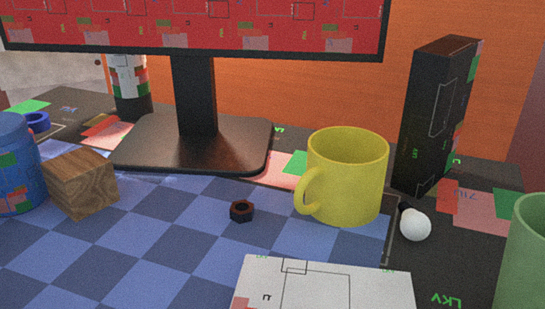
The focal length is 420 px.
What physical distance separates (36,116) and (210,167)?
0.335 m

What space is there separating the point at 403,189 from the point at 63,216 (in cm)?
40.6

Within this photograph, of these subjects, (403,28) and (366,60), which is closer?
(366,60)

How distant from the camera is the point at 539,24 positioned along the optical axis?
0.615 metres

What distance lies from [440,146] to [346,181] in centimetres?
14.4

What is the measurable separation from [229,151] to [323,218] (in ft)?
0.606

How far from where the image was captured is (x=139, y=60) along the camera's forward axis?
2.173 ft

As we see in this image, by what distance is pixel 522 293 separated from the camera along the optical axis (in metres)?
0.319

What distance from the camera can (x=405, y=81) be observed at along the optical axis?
72.4 cm

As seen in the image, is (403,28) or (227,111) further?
(227,111)

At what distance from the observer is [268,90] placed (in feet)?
2.719

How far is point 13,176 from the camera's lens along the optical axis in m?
0.457

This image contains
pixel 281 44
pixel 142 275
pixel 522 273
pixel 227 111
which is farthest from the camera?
pixel 227 111

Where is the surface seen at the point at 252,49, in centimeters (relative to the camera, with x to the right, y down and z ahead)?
(-2.6, -13.6, 54.6)

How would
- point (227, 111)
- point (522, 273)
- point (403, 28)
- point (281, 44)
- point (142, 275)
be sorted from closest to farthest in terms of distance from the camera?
point (522, 273) → point (142, 275) → point (281, 44) → point (403, 28) → point (227, 111)

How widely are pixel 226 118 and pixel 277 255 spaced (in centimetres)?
31.2

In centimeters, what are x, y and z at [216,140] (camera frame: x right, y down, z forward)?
(-8.2, -2.0, 62.0)

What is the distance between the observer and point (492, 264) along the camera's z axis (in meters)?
0.420

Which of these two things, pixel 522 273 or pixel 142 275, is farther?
pixel 142 275

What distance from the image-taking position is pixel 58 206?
49.0 centimetres

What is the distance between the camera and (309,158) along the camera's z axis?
1.513ft

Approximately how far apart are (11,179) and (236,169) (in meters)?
0.254

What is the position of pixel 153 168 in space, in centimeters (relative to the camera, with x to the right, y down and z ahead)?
(-15.7, 1.9, 55.7)
